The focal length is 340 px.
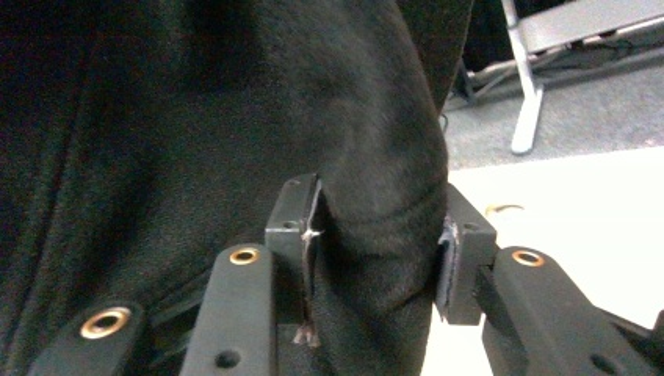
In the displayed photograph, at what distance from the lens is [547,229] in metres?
0.393

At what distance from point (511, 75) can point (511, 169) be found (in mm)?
1652

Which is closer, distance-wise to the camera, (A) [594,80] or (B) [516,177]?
(B) [516,177]

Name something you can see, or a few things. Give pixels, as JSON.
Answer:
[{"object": "black fabric", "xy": [376, 227]}]

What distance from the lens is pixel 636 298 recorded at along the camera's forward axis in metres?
0.297

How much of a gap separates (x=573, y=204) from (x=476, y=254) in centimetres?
41.3

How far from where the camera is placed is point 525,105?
1.555 meters

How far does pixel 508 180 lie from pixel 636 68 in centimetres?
144.6

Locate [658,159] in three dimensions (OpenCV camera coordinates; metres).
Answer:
(0.376, -0.033, 0.389)

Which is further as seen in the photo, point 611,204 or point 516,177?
point 516,177

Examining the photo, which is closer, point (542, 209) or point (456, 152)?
point (542, 209)

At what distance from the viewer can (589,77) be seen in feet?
4.948

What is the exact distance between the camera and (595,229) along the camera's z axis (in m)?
0.364

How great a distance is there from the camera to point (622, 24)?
1372 millimetres

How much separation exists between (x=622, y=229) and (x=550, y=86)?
1.542 m

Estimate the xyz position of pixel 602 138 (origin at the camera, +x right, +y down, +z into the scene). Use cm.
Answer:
(96.9, -17.5, 120.9)

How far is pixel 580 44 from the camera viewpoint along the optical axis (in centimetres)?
165.3

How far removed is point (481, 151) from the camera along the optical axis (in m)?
1.498
